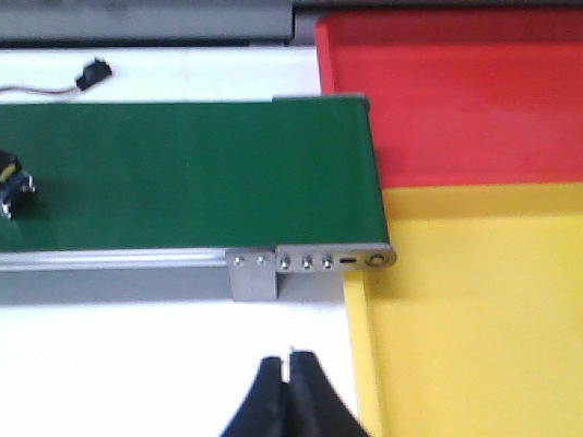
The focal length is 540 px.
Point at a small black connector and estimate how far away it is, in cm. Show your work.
Position in the image: (96, 71)
Endpoints: (76, 83), (107, 64)
Apparent span = √((107 − 76)² + (83 − 64)²) = 36 px
Real span ≈ 3.6 cm
Distance = focal length × real span ÷ apparent span = 540 × 3.6 ÷ 36 = 54.0 cm
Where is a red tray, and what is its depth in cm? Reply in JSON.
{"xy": [503, 95], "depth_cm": 53.5}
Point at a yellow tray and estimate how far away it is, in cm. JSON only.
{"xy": [495, 341], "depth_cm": 38.4}
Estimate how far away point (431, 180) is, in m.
0.431
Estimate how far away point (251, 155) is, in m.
0.398
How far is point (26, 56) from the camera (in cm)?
57.9
